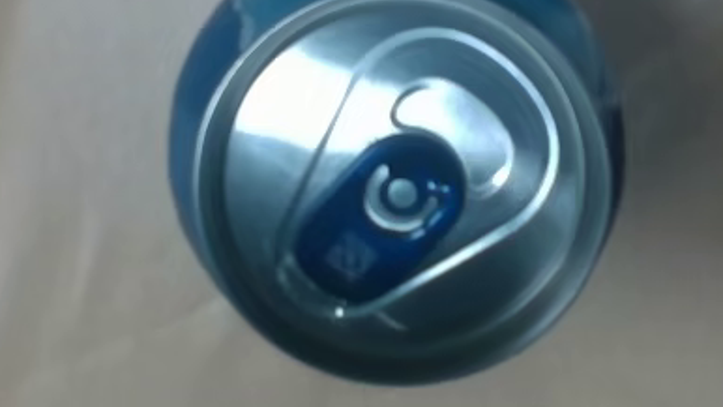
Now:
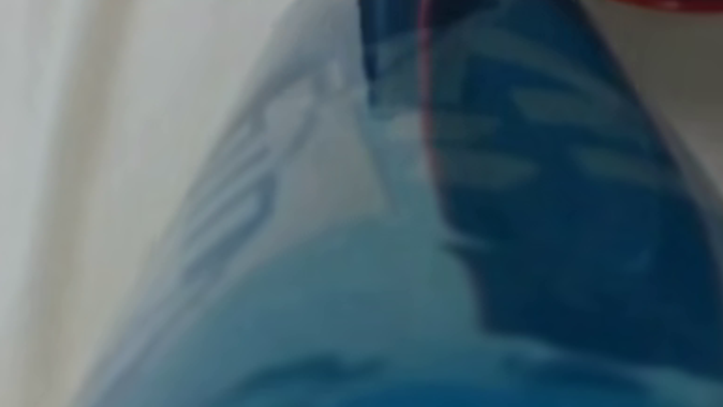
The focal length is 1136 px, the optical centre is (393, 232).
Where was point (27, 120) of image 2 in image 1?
out of view
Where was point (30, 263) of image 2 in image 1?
out of view
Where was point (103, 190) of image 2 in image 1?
out of view
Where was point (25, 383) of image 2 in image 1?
out of view
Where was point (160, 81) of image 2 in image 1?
out of view
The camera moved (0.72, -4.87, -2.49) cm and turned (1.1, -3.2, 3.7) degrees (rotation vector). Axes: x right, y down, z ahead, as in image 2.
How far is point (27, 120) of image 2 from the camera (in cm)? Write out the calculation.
Match in image 1: out of view, so can't triangulate
Estimated depth ≈ 32.8 cm
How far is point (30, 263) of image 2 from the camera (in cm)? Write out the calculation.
Match in image 1: out of view, so can't triangulate
Estimated depth ≈ 34.0 cm
